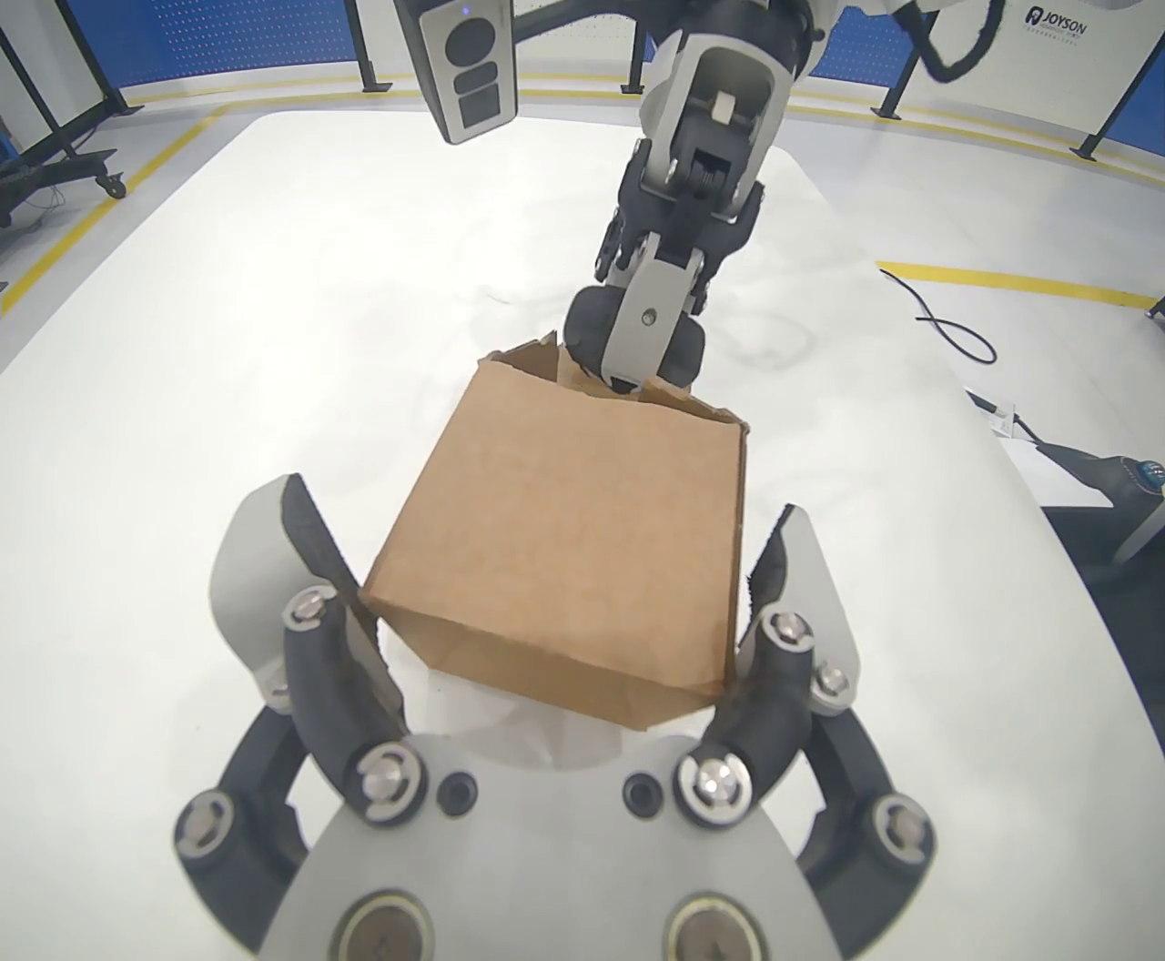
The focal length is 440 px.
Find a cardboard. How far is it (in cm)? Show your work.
Position in the image: (560, 555)
Edges: (422, 470), (734, 606)
Size in the image = sqrt((734 - 422)**2 + (606 - 470)**2) = 340 px
Real size ~ 8.2 cm
Depth = focal length * real size / size in the image = 440 * 8.2 / 340 = 10.6 cm
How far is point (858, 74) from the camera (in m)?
2.280
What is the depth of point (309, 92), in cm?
228.3
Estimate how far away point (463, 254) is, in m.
0.310
